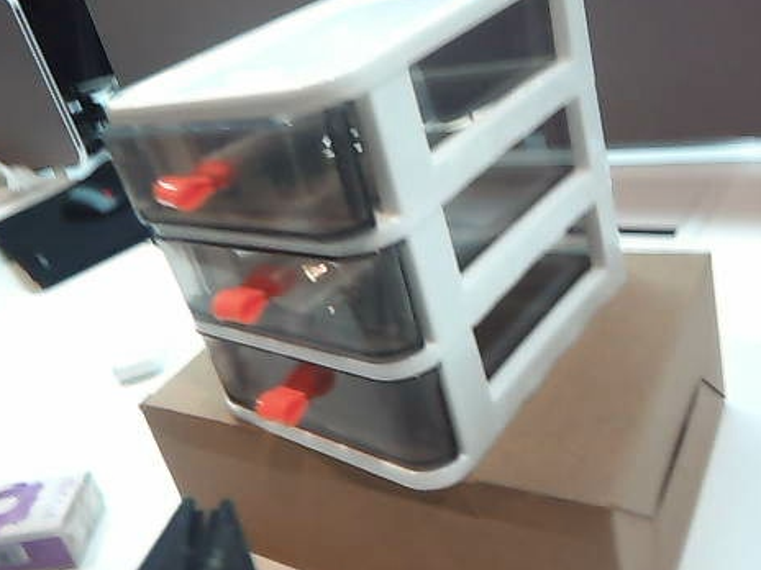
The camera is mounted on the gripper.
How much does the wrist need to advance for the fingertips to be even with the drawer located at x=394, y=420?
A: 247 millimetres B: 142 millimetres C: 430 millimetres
B

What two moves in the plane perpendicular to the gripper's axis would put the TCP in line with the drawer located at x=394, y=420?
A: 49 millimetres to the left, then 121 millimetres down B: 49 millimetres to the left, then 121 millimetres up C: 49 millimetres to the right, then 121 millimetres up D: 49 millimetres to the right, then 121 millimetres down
D

